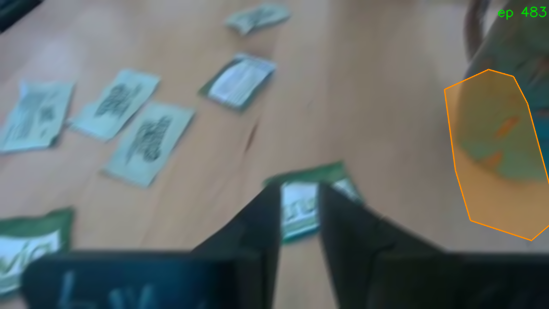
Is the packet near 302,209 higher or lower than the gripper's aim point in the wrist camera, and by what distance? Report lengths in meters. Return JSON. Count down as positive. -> {"down_m": 0.027}
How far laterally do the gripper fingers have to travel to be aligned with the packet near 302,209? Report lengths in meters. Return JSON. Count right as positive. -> {"right_m": 0.005}
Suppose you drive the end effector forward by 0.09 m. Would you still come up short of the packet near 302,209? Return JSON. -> {"result": false}
